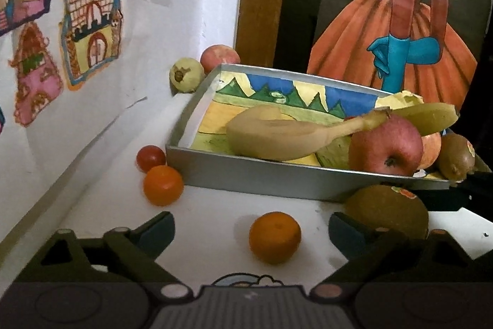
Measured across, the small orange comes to 1.3 inches.
